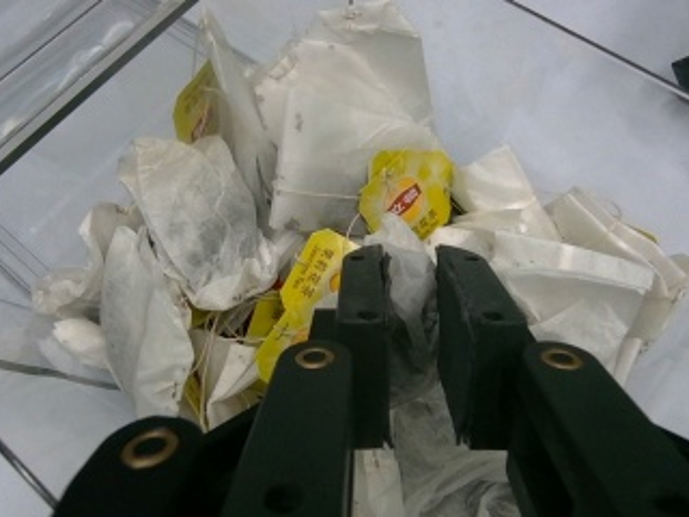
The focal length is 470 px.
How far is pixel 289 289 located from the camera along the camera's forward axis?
13.8cm

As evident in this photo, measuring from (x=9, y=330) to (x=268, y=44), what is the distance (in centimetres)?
18.3

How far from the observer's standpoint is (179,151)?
0.143m

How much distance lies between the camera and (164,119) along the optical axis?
238 mm

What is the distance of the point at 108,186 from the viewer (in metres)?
0.226

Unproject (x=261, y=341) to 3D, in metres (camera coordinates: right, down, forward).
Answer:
(-0.023, 0.023, 0.133)

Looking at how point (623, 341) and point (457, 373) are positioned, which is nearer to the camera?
point (457, 373)

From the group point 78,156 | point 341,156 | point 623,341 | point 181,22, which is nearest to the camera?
point 623,341

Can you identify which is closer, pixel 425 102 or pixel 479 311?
pixel 479 311

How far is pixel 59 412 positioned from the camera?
0.189 m

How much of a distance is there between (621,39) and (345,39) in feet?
0.568

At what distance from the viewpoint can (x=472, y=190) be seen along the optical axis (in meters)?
0.152

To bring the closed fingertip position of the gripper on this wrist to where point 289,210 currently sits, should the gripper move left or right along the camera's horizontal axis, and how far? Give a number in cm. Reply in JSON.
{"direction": "left", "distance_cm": 3.0}

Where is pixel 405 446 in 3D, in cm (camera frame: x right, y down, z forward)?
(1.5, 4.6, 11.4)

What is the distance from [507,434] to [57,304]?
0.142 meters

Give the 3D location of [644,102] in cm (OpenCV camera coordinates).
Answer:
(14.4, -7.5, 21.7)

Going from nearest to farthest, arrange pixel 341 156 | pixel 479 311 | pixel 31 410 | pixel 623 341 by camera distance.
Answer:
pixel 479 311, pixel 623 341, pixel 341 156, pixel 31 410

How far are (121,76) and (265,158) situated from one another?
6.13 inches

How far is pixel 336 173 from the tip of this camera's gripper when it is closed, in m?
0.047

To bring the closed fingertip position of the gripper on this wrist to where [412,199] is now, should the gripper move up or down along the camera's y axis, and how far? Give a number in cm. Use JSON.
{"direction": "up", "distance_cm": 2.7}

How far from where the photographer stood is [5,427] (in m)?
0.189

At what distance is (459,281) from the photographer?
8.9 cm

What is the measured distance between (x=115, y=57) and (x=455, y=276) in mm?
245

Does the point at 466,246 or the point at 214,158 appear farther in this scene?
the point at 214,158

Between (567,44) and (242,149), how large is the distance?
0.612 ft

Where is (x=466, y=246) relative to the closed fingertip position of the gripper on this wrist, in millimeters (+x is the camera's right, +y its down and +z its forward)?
(19, -11, 13)

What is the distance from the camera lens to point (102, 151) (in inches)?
9.17
